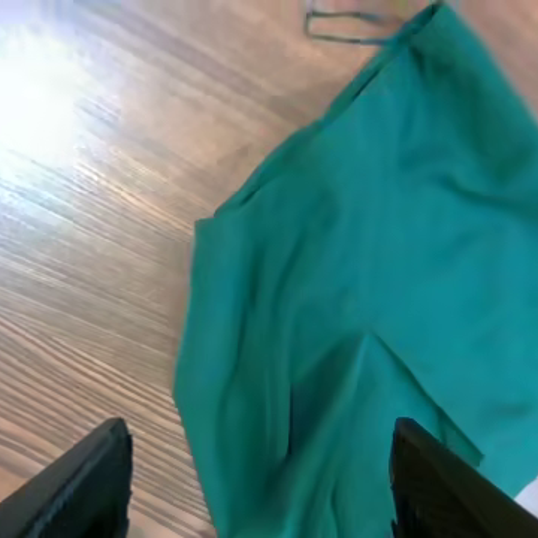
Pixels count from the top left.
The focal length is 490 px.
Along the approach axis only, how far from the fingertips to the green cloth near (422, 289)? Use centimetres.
Around 34.5 centimetres to go.

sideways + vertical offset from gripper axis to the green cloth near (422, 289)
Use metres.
It's 0.152 metres right and 0.152 metres down in the gripper's frame.

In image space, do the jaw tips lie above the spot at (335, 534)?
Yes.

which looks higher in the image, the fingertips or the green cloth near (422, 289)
In the image, the green cloth near (422, 289) appears higher than the fingertips.

